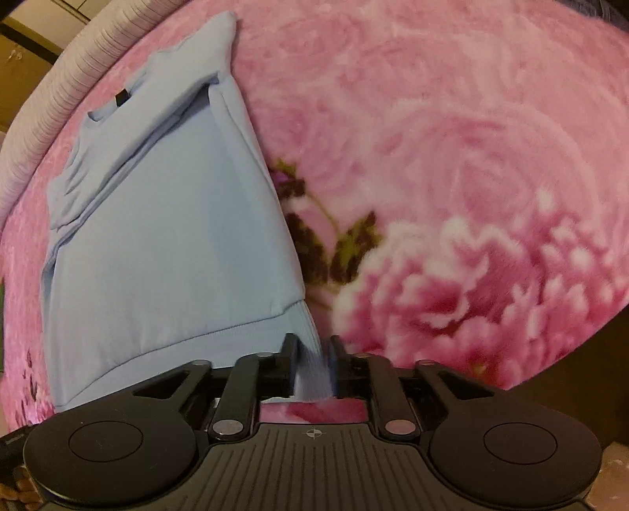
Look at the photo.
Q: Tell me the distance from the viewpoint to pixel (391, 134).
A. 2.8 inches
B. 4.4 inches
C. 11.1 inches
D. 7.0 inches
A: D. 7.0 inches
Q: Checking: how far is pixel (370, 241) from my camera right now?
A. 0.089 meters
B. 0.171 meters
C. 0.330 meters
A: B. 0.171 meters
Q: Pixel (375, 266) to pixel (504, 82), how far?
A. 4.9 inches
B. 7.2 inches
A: B. 7.2 inches
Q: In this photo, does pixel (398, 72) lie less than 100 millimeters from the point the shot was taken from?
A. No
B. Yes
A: A. No
